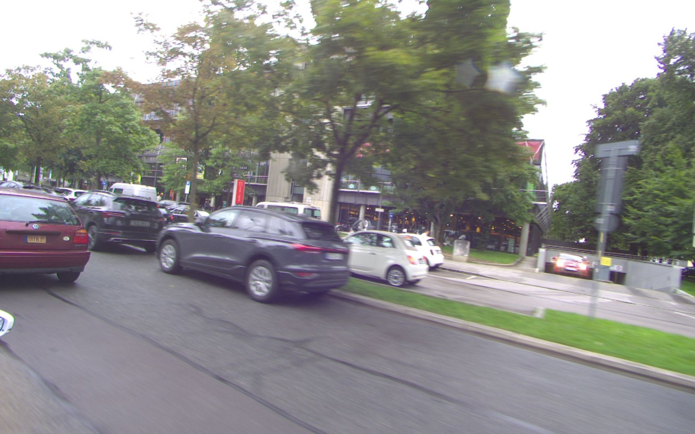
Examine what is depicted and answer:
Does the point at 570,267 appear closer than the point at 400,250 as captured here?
No

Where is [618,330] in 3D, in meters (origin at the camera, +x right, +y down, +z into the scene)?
(5.50, 2.03, 7.30)

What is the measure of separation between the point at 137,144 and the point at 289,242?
14.4m

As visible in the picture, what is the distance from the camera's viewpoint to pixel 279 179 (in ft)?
136

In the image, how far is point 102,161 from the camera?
1520cm

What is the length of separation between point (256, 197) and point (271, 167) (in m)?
5.35

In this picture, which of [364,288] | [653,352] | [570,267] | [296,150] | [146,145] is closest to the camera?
[653,352]

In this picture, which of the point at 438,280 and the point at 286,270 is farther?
the point at 438,280

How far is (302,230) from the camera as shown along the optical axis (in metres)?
6.36

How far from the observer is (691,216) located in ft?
63.0

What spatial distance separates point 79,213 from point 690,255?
26.4 meters

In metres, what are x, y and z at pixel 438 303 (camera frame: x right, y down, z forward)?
(1.91, 1.58, 7.64)

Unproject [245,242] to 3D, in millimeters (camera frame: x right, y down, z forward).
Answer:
(-1936, 282, 6681)

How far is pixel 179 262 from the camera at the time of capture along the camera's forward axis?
7.72 m

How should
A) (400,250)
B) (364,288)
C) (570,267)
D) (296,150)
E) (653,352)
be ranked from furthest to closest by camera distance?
1. (570,267)
2. (296,150)
3. (400,250)
4. (364,288)
5. (653,352)

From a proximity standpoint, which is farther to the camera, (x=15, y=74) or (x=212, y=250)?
(x=15, y=74)

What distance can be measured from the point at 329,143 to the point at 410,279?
4.40m

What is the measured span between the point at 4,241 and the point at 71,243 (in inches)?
26.6

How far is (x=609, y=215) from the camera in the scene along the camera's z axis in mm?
7865

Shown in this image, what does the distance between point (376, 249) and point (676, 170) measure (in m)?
25.7

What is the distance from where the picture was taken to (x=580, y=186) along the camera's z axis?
41604 mm

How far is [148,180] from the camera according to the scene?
185 feet

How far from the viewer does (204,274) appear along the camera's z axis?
835 centimetres
